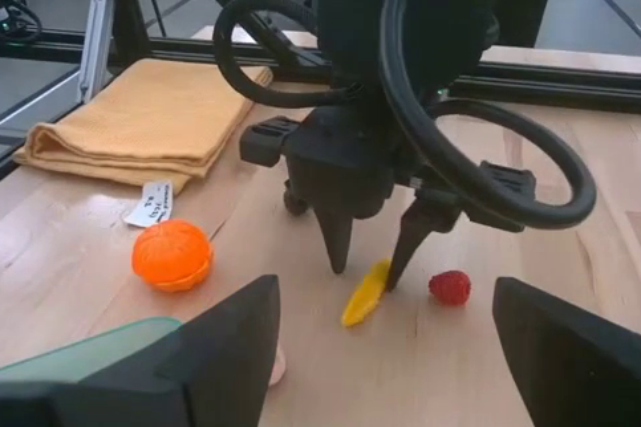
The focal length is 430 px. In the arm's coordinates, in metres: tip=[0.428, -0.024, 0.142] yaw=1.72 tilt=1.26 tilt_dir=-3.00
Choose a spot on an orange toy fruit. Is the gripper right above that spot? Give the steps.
Orange toy fruit: pixel (173, 249)
Where the gripper would land: below the image
Offset right in the image ≈ -0.121 m
Offset up in the image ≈ 0.143 m
Image right, in the arm's axes = (cos(yaw), sin(yaw)) = (cos(1.72), sin(1.72)) = (-0.149, 0.989)
Image up, in the arm's axes = (-sin(yaw), cos(yaw)) = (-0.989, -0.149)
Move = offset right · image right + offset up · image up = -0.121 · (-0.149, 0.989) + 0.143 · (-0.989, -0.149) = (-0.123, -0.141) m
New position = tip + move = (0.428, -0.024) + (-0.123, -0.141) = (0.305, -0.165) m
Length of the move = √((-0.123)² + (-0.141)²) = 0.187 m
Lined up (within 0.02 m)? 0.187 ≥ 0.02, so no
